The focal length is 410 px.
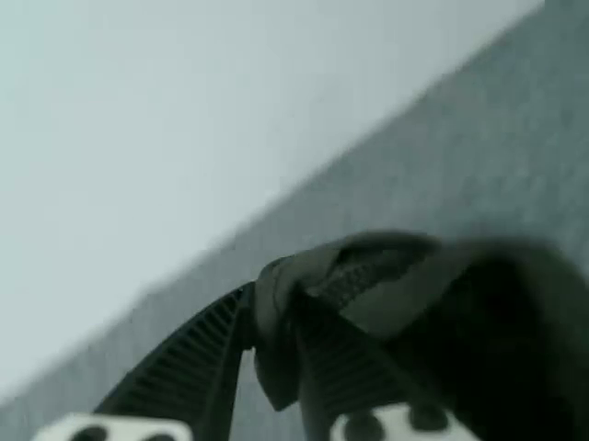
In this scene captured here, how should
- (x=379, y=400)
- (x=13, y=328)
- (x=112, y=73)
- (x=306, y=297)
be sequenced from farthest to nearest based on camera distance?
(x=13, y=328) → (x=112, y=73) → (x=306, y=297) → (x=379, y=400)

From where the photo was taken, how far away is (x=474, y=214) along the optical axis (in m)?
0.35

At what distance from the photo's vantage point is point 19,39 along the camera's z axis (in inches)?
11.91

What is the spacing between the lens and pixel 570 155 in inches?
13.70

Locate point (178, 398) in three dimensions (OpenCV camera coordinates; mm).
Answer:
(-23, 36, 84)

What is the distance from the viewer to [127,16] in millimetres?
333

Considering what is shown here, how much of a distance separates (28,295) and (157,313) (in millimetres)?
124

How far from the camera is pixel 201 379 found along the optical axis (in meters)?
0.09

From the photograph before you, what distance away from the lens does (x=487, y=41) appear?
0.48 meters

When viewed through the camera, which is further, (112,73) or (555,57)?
(555,57)

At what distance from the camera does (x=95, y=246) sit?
411 millimetres

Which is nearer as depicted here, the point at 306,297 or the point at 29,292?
the point at 306,297

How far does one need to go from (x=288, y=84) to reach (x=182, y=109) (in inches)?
4.19

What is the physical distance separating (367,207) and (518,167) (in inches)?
5.39

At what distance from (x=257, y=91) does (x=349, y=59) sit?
0.10 m

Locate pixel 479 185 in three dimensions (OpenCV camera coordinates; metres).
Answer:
(0.166, -0.032, 0.371)

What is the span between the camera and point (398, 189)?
412mm

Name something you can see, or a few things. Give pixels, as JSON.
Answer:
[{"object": "black shirt", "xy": [386, 286]}]
